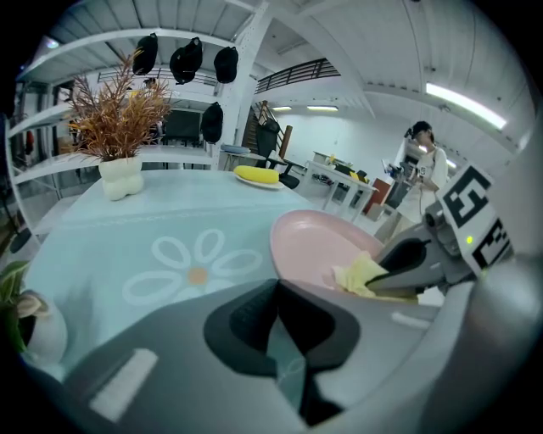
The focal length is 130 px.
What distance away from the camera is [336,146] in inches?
142.25

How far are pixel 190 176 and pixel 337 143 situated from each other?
454.7 centimetres

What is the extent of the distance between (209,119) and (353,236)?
3.092ft

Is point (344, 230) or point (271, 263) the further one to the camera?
point (344, 230)

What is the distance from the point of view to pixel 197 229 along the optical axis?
0.180 meters

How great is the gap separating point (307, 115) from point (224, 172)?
17.478ft

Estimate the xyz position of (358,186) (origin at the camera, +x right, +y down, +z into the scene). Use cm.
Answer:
(74.3, -26.6, 100.4)

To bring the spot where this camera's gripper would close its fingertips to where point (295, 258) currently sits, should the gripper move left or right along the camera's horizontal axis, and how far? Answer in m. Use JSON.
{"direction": "right", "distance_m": 0.022}

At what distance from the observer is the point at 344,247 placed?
0.238 meters

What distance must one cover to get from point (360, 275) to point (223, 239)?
19.8cm

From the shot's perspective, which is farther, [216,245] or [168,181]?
[168,181]

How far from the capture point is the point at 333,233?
268 mm

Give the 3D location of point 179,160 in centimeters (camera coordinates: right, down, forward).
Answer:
(-64.6, -38.2, 70.9)

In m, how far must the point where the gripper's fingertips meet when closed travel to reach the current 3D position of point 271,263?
0.061

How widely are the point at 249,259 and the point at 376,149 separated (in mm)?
4392

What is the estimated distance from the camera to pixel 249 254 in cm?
17.1

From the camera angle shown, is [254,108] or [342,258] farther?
[254,108]

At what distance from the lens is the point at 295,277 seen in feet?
0.486

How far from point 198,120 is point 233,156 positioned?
70.1cm

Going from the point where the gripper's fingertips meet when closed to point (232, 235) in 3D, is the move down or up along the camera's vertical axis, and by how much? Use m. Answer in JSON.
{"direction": "up", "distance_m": 0.024}

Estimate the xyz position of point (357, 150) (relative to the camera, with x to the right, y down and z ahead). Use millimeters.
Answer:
(2476, -1992, 3187)

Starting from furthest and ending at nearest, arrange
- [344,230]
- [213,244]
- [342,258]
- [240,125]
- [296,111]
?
[296,111] > [240,125] > [344,230] > [342,258] > [213,244]

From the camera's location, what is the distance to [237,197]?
0.305m

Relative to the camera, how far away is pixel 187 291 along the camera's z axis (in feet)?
0.339

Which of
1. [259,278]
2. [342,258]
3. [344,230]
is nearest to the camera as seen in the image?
[259,278]

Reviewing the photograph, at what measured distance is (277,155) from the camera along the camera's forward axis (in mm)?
1670

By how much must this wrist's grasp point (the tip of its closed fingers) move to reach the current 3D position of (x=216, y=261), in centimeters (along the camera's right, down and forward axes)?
(-8.0, 0.2, 3.6)
